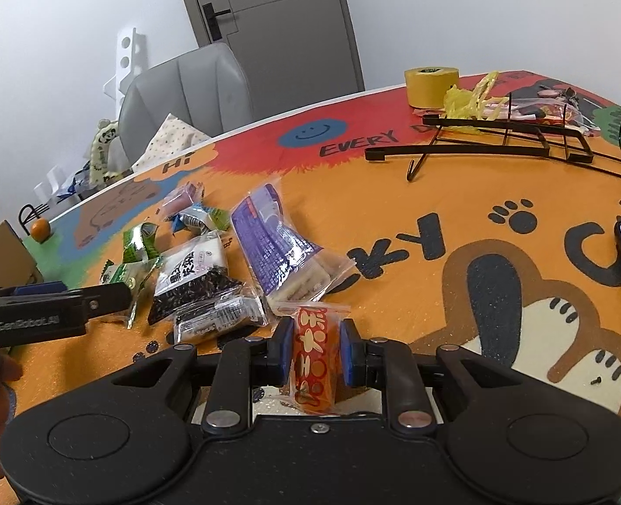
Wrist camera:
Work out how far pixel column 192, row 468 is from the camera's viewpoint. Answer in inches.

1.7 in

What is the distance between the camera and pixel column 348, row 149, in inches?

13.8 in

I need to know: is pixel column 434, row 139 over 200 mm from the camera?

yep

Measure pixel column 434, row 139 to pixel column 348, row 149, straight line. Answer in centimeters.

9.6 cm

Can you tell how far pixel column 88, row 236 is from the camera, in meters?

0.371 m

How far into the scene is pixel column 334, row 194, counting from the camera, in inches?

11.3 in

